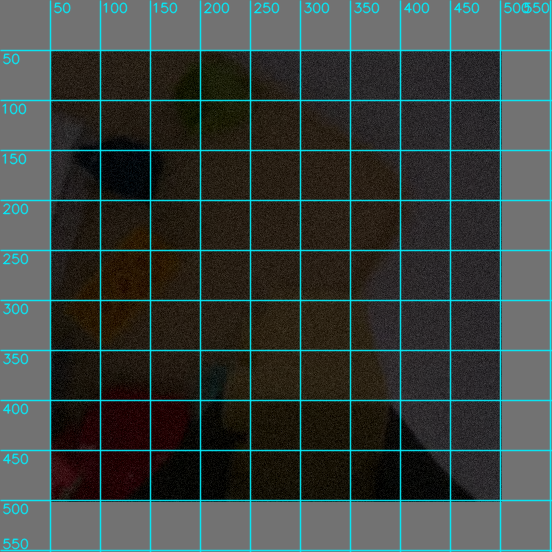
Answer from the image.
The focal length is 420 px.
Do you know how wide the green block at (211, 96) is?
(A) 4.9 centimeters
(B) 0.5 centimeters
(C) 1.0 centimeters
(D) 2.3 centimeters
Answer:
(A)
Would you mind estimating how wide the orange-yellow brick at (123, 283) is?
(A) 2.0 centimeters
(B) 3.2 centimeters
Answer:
(B)
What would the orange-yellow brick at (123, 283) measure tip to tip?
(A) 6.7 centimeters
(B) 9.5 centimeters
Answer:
(A)
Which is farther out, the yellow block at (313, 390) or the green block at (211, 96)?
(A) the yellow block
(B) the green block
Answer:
(B)
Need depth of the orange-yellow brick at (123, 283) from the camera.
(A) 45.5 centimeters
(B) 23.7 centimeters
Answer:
(B)
